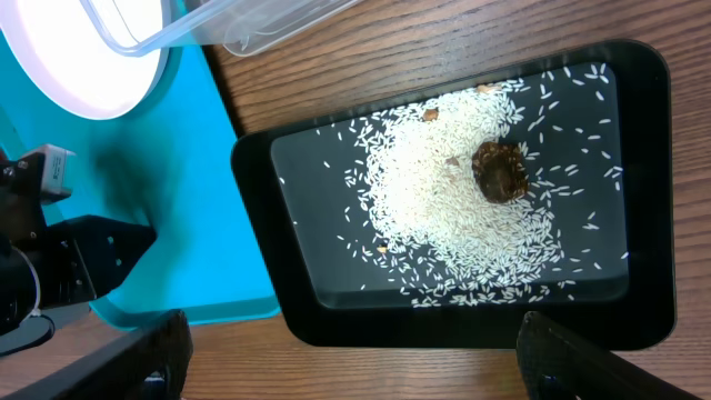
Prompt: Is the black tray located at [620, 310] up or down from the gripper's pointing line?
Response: Down.

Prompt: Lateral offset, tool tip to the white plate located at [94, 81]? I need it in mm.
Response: 244 millimetres to the left.

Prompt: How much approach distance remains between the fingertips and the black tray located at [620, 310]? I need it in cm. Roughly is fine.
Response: 12 centimetres.

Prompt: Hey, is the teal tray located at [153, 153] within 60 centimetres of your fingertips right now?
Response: Yes.

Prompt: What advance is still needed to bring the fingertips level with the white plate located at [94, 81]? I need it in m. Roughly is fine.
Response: 0.28 metres.

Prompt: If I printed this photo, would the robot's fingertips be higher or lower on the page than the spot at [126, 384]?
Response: Higher.

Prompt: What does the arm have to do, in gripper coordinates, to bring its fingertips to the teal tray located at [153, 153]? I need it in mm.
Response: 195 millimetres to the left, 34 millimetres down, 262 millimetres forward.

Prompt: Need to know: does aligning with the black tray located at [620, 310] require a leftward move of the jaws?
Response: No.

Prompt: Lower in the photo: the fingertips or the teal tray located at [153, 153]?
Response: The fingertips.

